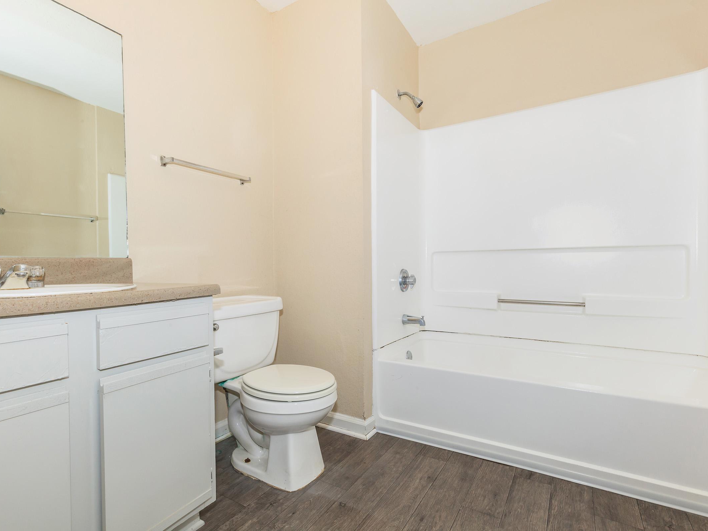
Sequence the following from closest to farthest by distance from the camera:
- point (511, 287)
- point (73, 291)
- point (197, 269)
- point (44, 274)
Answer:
1. point (73, 291)
2. point (44, 274)
3. point (197, 269)
4. point (511, 287)

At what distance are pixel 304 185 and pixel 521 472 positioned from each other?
1.81 meters

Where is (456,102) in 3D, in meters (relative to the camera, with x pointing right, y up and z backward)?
(0.70, 1.12, -2.60)

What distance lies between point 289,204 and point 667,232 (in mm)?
2065

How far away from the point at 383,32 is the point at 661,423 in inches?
93.3

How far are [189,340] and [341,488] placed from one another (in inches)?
35.1

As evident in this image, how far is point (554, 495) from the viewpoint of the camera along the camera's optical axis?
151 centimetres

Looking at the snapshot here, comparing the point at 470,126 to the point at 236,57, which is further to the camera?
the point at 470,126

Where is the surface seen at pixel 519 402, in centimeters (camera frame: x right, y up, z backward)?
(74, -62, -170)

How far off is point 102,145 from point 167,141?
0.29 metres

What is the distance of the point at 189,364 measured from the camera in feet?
4.09

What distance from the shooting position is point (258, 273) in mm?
2219

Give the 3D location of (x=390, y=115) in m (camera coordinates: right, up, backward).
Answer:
(0.22, 0.90, -2.27)

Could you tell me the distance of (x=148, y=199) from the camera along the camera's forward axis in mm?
1632

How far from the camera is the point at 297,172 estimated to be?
7.37ft

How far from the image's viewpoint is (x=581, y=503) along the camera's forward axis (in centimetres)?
147

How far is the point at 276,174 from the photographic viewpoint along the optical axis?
234 cm

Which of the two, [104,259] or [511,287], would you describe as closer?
[104,259]

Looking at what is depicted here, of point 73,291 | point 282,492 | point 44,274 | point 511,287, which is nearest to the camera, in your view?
point 73,291

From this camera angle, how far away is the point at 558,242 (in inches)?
88.3

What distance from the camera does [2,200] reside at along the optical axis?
1235 mm

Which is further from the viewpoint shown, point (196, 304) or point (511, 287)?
point (511, 287)

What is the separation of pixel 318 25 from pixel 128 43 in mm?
1043
